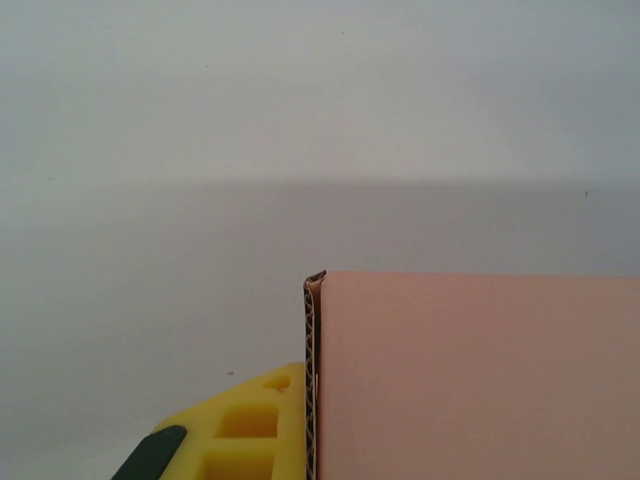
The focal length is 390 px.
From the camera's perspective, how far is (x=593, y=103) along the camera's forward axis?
34.7 cm

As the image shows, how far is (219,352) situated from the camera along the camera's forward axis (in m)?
0.183

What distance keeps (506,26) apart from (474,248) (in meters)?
0.257

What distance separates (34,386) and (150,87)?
17.6cm

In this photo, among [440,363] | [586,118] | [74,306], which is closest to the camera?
[440,363]

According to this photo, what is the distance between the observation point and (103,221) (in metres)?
0.198

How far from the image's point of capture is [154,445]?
6.1cm

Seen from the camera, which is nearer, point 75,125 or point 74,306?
point 74,306

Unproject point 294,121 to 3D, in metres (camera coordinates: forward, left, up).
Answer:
(0.256, 0.014, 0.077)

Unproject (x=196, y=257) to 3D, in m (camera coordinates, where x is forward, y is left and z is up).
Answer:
(0.201, 0.061, -0.009)

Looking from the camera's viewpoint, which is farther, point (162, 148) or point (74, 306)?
point (162, 148)

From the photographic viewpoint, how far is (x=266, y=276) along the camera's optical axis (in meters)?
0.205

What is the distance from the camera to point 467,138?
0.944 feet

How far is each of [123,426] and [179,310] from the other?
0.173 feet

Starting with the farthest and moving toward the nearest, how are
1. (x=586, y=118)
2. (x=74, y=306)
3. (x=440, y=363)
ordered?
(x=586, y=118) → (x=74, y=306) → (x=440, y=363)

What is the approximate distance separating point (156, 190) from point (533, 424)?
0.201 metres

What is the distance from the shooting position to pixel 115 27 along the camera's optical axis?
0.257 metres

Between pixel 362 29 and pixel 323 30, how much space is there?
35mm

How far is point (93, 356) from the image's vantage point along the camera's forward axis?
0.558 feet

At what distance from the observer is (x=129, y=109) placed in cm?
23.1

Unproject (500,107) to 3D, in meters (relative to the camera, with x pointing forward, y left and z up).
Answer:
(0.313, -0.148, 0.107)

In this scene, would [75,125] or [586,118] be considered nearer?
[75,125]

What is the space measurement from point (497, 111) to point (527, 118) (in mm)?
28
